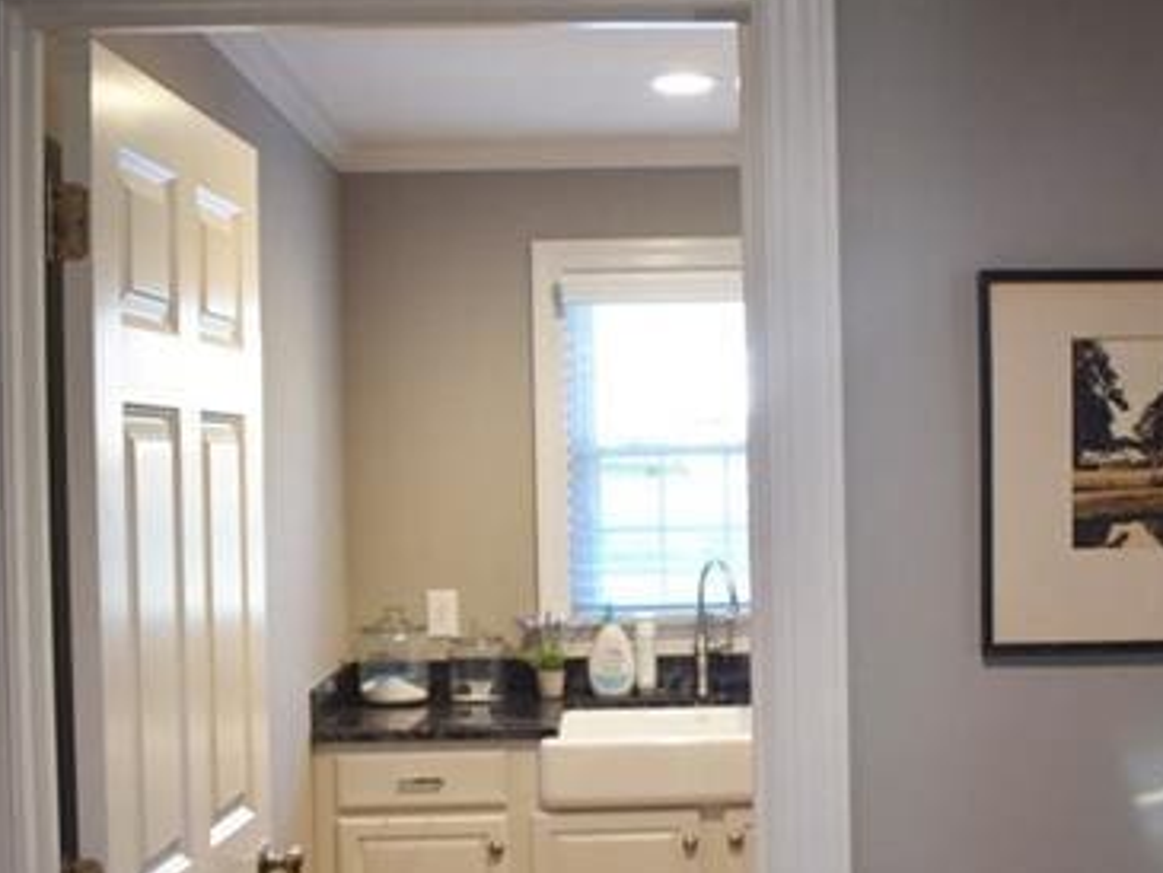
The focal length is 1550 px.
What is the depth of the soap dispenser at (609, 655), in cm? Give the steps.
Edge pixels: (612, 618), (612, 701)
Physical size ≈ 22.9 cm
Size in pixels = 701 - 618 = 83 px
Depth = focal length × physical size / size in pixels = 1550 × 22.9 / 83 = 427.7 cm
